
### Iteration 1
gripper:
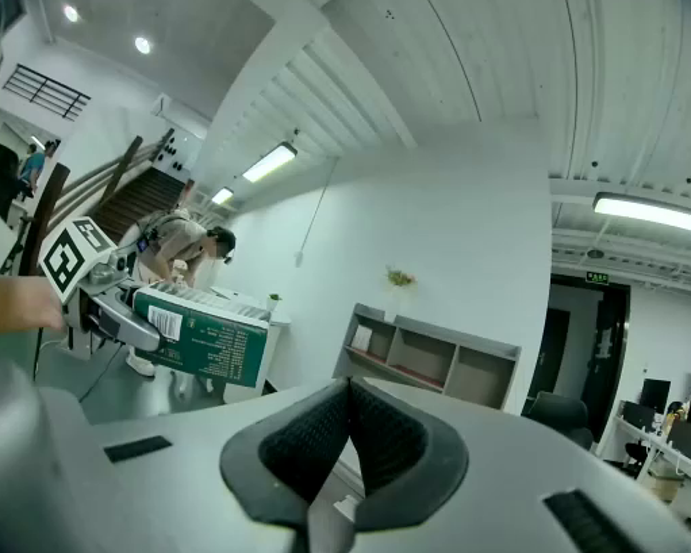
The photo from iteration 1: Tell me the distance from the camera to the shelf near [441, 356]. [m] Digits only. 1.00

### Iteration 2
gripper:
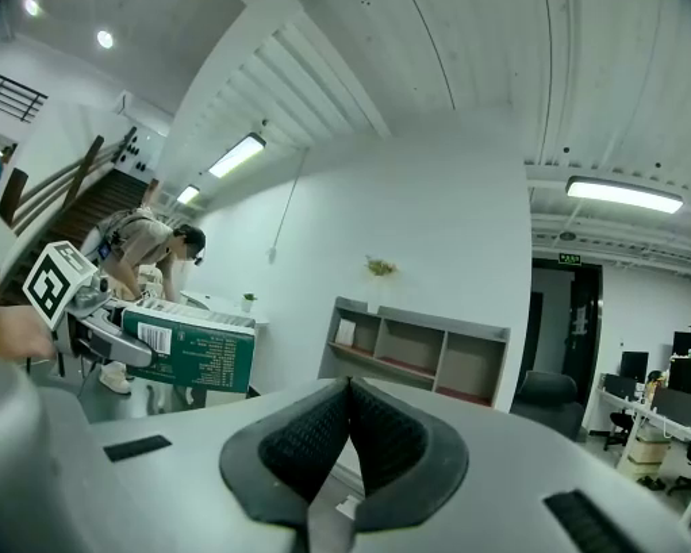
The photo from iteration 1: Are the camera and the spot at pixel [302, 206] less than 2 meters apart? nope
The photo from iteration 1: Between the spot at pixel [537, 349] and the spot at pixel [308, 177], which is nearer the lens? spot at pixel [537, 349]
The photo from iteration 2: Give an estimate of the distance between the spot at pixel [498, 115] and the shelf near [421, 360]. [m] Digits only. 1.82
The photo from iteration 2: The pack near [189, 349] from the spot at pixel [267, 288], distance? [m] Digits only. 1.91
